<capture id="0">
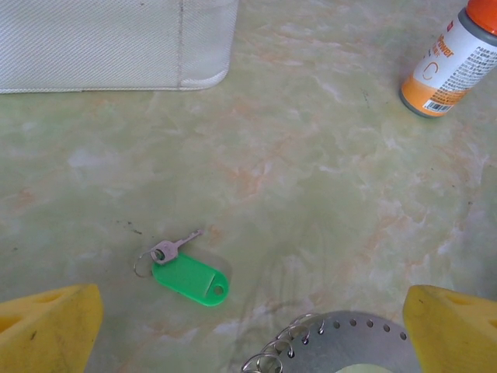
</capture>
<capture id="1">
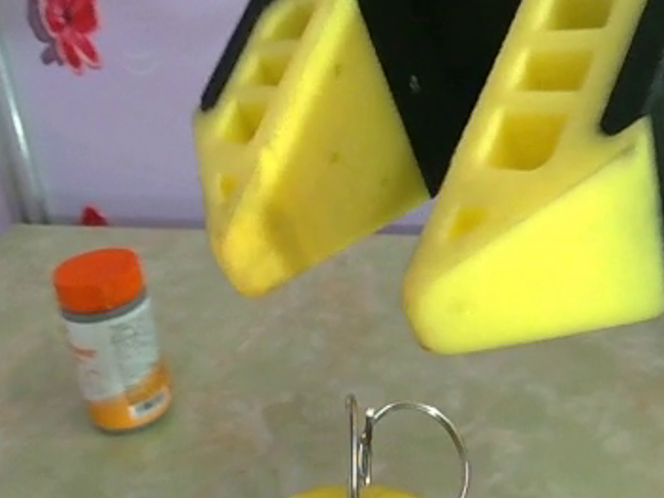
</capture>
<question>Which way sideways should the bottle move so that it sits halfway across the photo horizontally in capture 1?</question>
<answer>Right.</answer>
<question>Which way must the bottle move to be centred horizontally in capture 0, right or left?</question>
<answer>Left.</answer>
